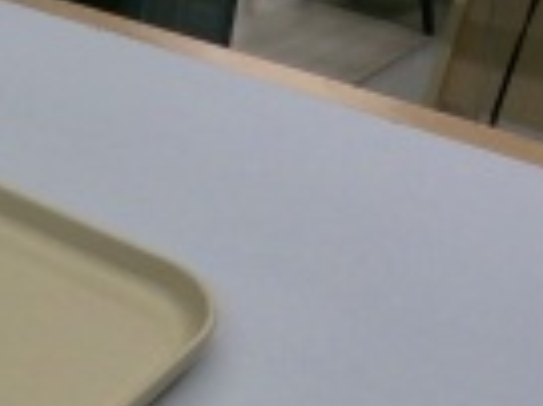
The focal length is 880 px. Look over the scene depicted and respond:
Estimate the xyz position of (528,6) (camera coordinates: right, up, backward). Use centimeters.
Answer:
(41.3, 31.8, -152.4)

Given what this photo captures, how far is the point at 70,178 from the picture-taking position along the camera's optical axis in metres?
0.37

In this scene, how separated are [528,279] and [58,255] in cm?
18.6

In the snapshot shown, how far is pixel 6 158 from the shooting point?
0.38 metres

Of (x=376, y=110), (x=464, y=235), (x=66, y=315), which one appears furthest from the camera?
(x=376, y=110)

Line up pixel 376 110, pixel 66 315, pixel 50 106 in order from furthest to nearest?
pixel 376 110, pixel 50 106, pixel 66 315

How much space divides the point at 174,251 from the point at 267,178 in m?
0.09

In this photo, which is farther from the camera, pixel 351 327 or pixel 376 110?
pixel 376 110

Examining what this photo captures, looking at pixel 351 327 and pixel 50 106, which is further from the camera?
pixel 50 106

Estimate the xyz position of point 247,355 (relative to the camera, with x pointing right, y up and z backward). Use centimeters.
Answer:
(-0.8, -5.0, -28.2)

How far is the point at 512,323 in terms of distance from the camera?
326 mm

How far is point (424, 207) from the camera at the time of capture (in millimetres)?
405

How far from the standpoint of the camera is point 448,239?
1.251ft

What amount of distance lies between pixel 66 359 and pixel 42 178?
0.422 ft

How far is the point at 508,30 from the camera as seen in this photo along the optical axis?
154.9 centimetres

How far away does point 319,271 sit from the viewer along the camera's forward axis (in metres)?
0.34

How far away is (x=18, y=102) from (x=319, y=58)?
7.830 feet

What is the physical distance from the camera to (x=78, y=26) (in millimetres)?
564

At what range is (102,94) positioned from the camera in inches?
18.31

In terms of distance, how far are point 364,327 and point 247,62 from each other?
35.1cm

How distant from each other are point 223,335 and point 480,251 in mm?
136

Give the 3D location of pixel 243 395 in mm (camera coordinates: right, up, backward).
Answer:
(-9, -59, -263)

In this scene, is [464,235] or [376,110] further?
[376,110]
